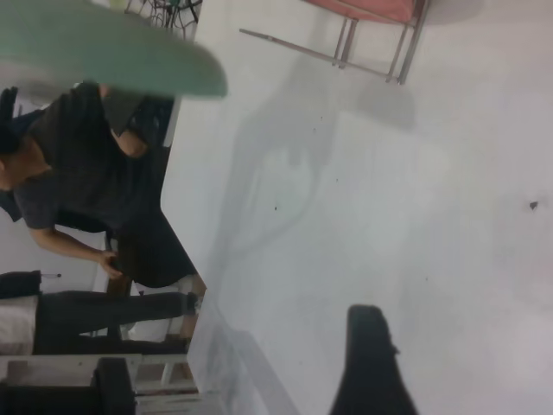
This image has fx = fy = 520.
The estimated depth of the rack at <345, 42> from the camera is 18in.
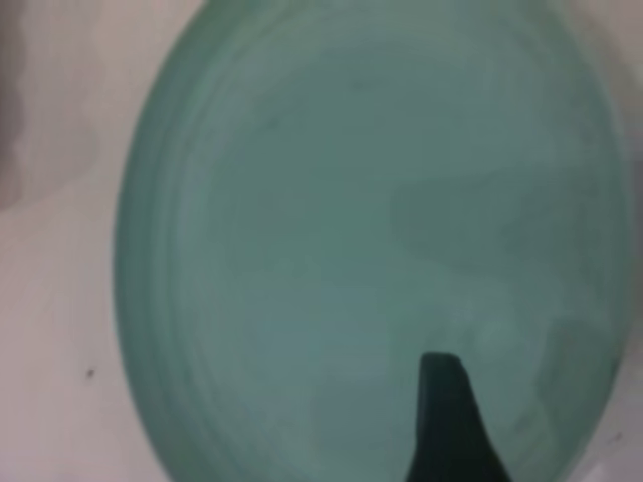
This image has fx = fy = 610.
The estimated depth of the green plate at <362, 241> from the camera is 8in.
